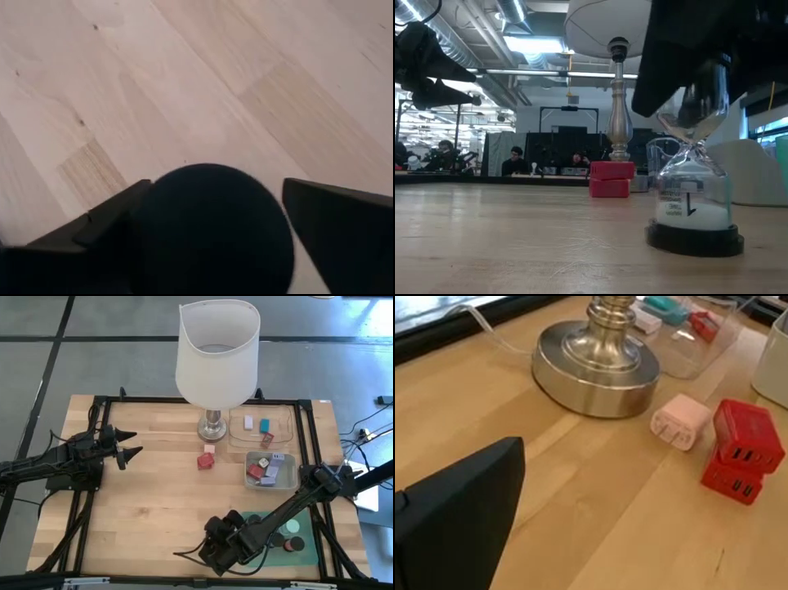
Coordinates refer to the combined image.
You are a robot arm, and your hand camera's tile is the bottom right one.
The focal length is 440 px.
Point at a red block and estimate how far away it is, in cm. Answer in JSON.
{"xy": [741, 448], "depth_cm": 34.3}
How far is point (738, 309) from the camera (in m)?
0.736
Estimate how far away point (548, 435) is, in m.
0.372
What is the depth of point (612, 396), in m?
0.399
